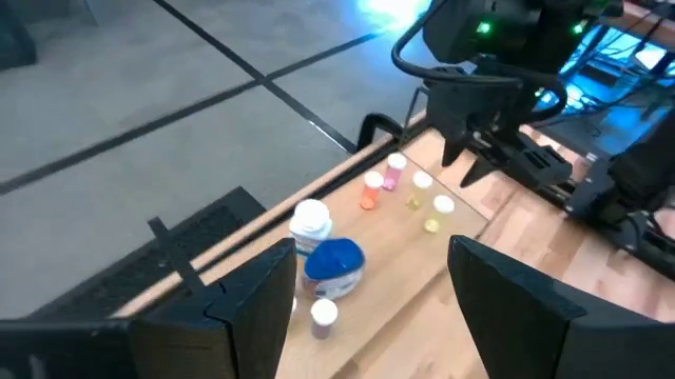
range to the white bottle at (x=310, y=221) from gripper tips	0.30 meters
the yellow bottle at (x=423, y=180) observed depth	0.50 meters
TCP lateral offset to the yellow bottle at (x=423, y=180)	right by 0.11 meters
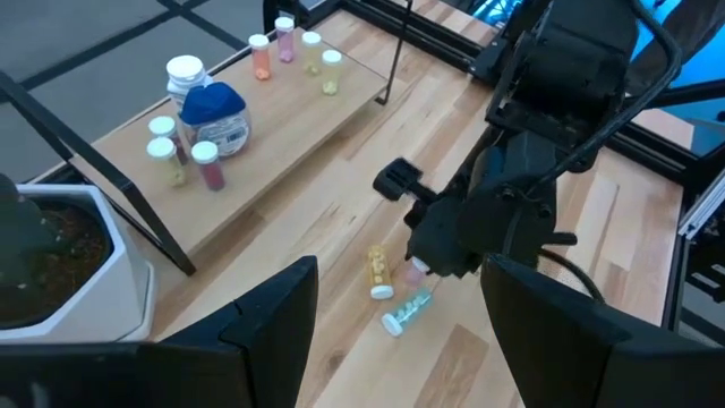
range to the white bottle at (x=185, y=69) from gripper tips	0.42 meters
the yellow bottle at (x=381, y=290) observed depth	0.43 meters
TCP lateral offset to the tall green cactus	left by 0.25 meters
